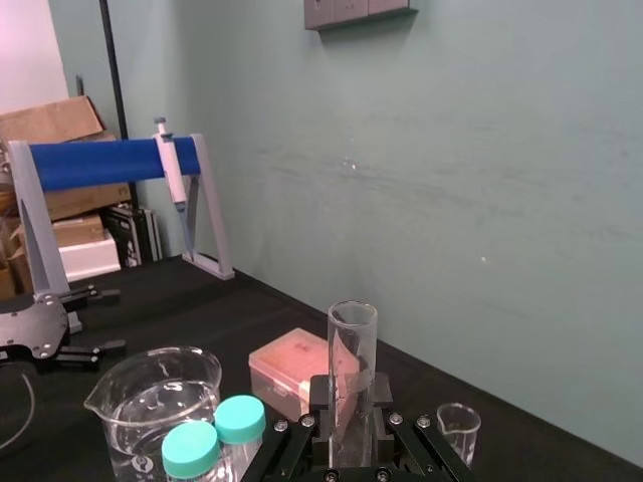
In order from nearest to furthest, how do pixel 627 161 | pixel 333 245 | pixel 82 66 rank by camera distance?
pixel 627 161 → pixel 333 245 → pixel 82 66

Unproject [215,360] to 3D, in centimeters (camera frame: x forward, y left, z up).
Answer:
(32.8, 9.1, -9.5)

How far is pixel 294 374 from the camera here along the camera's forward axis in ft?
1.40

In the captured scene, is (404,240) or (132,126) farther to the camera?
(132,126)

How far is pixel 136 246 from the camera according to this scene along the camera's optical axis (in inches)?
67.23

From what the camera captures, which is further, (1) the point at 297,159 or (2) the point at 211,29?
(2) the point at 211,29

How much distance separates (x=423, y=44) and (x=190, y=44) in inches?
34.51

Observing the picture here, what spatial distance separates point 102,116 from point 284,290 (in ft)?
5.00

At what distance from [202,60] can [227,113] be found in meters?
0.20

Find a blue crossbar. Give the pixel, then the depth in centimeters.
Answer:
(101, 164), 62.6 centimeters

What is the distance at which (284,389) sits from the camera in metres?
0.42

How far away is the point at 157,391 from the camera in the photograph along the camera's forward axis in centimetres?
34.7

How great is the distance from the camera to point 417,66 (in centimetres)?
73.8

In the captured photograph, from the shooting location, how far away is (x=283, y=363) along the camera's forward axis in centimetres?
44.5

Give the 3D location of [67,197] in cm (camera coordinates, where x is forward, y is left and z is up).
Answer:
(169.6, 111.4, 21.7)

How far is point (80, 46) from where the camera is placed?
2.02 metres

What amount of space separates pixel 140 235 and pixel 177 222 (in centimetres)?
46.4

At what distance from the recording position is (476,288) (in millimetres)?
760
